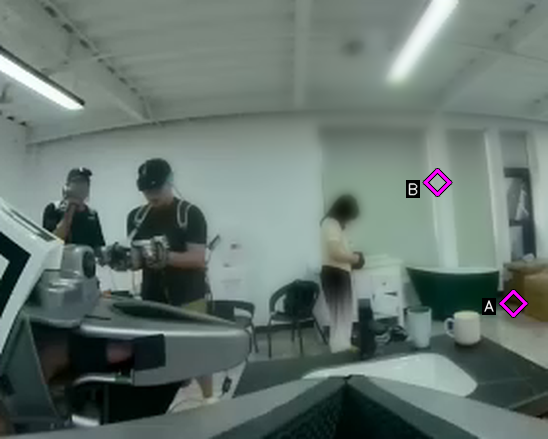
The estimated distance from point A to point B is 1.96 metres.
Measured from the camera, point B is 3.58 metres away.
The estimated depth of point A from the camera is 2.91 metres.
